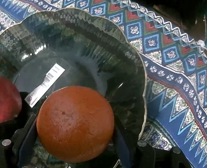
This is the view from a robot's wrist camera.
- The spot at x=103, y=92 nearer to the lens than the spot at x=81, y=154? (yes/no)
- no
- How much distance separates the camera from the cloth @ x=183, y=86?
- 14.4cm
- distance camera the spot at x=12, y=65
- 18.5cm
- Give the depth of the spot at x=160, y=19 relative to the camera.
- 19.3cm
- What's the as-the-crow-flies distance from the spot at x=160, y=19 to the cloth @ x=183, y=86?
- 12.3cm
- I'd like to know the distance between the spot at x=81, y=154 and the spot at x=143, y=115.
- 6.0cm
